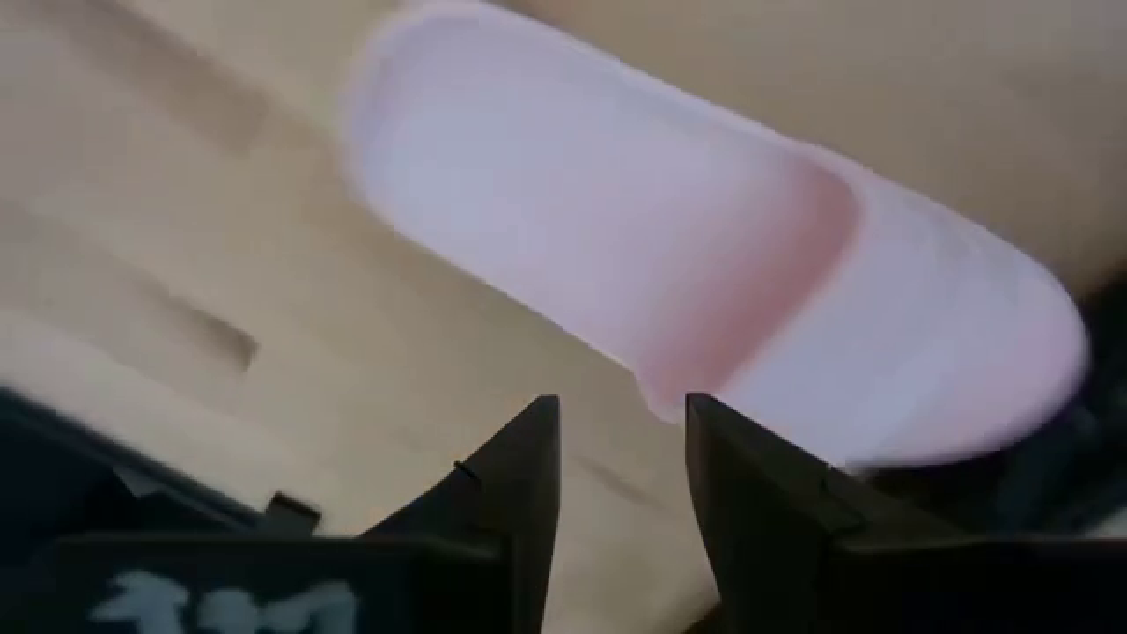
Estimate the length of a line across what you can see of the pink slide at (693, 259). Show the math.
Actual size ≈ 29.7 cm
Edge pixels: (347, 107), (1046, 416)
Size in pixels = √((1046 − 347)² + (416 − 107)²) = 764 px
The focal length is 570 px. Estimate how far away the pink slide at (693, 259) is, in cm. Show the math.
Distance = focal length × actual size / size in pixels = 570 × 29.7 / 764 = 22.2 cm
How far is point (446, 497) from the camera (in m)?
0.07
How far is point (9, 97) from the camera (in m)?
0.21
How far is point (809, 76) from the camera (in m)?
0.19
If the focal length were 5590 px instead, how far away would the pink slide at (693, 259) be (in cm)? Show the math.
Distance = focal length × actual size / size in pixels = 5590 × 29.7 / 764 = 217.3 cm
